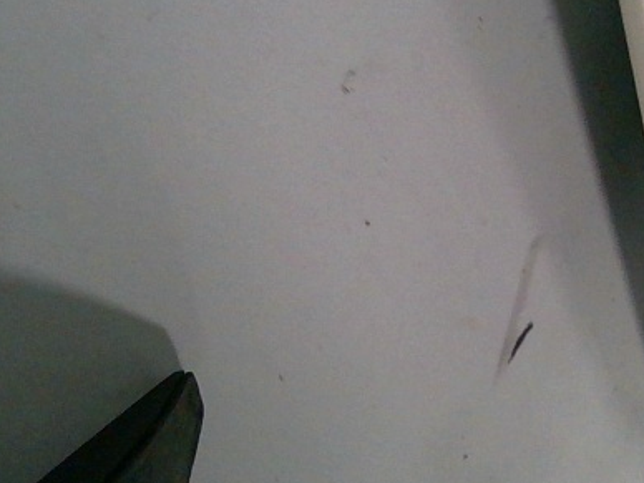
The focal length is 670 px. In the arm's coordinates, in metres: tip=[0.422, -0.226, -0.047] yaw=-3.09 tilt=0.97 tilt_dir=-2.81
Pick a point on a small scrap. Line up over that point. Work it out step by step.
Small scrap: at (523, 336)
Spot straight below the gripper: (305, 326)
Gap right in the picture ~ 0.082 m
Gap up in the picture ~ -0.031 m
Picture right, in the arm's axes = (cos(yaw), sin(yaw)) = (cos(-3.09), sin(-3.09)) = (-0.999, -0.052)
Picture up, in the arm's axes = (-sin(yaw), cos(yaw)) = (0.052, -0.999)
Move = gap right * picture right + gap up * picture up = 0.082 * (-0.999, -0.052) + (-0.031) * (0.052, -0.999) = (-0.084, 0.027) m
Goal = tip + move = (0.422, -0.226) + (-0.084, 0.027) = (0.338, -0.199) m
Distance to move = sqrt((-0.084)**2 + 0.027**2) = 0.088 m
Lined up to begin with (within 0.02 m)? 0.088 >= 0.02, so no
